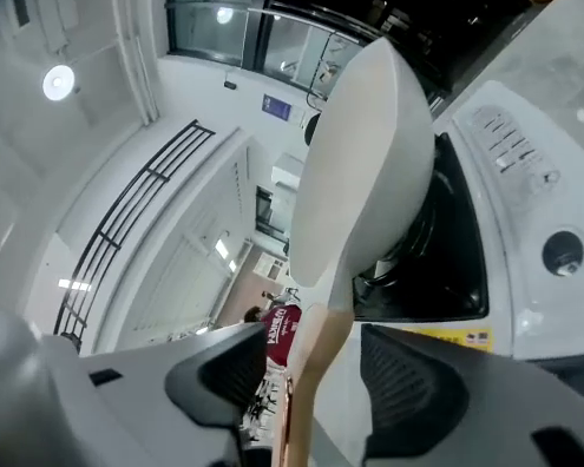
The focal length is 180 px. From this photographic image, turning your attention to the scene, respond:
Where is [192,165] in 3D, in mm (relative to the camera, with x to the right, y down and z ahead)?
(-1641, -1113, 2694)

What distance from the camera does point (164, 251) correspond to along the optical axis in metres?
2.560

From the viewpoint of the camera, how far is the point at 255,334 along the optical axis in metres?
0.086

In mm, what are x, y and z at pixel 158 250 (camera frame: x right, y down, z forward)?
(-2015, 240, 2392)

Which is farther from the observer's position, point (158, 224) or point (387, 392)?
point (158, 224)

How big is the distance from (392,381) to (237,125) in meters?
3.487

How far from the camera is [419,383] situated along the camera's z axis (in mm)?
53

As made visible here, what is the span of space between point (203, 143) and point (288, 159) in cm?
153.6

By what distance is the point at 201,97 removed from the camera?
2445mm

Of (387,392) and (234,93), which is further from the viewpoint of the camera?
(234,93)

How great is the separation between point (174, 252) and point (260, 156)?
2.355 metres

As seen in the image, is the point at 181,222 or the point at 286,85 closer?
the point at 286,85

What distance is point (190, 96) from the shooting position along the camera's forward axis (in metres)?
2.466

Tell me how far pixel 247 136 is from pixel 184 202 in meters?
1.541

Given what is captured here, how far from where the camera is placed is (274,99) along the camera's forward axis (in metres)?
2.220

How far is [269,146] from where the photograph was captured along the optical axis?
3000 millimetres

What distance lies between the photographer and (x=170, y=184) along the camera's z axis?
256.5cm

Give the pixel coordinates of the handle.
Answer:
(314,366)
